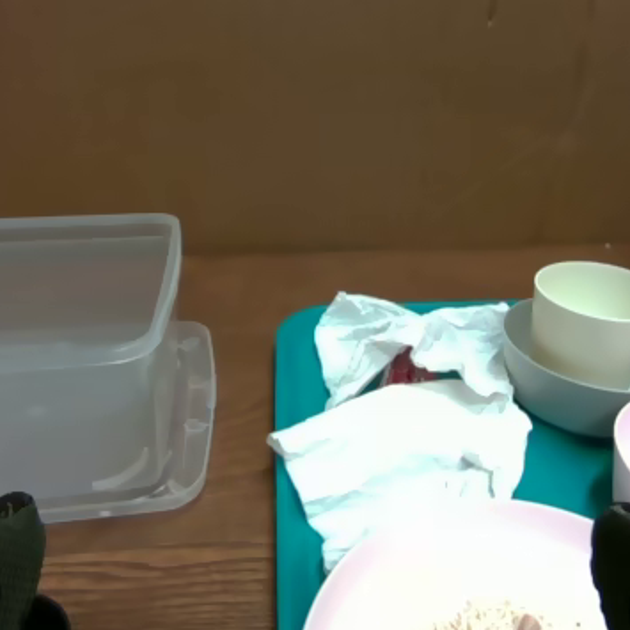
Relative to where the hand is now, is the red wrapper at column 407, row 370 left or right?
right

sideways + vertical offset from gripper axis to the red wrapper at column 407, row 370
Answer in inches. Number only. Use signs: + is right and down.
(2.3, 5.1)

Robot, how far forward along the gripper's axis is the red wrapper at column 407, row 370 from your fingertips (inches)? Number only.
10.5

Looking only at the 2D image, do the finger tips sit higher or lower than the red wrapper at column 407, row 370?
lower

